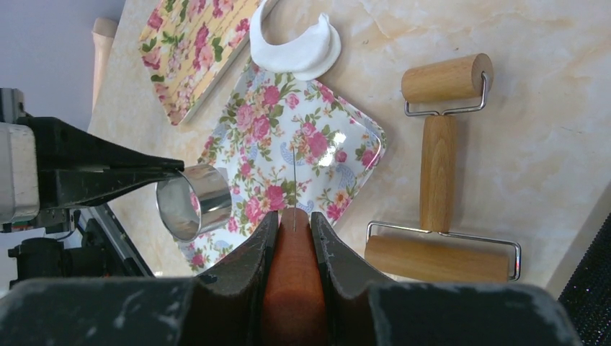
The longest visible dimension of the brown wooden handle at (438, 167) is nine centimetres.
In camera coordinates, the brown wooden handle at (438, 167) has a depth of twenty-four centimetres.
Taking depth into account, the yellow floral tray at (194, 37) and the brown wooden handle at (438, 167) are forty centimetres apart.
Of the yellow floral tray at (194, 37) and the small wooden roller at (444, 81), the one farther from the camera is the yellow floral tray.
